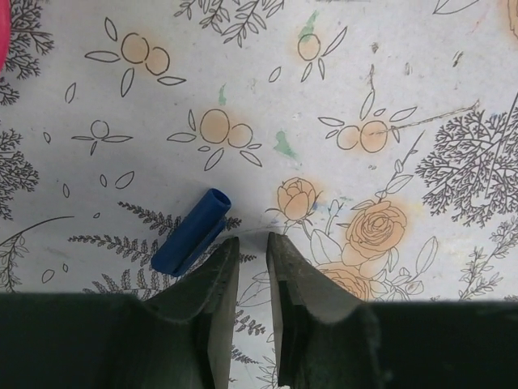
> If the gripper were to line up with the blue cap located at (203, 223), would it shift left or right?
left
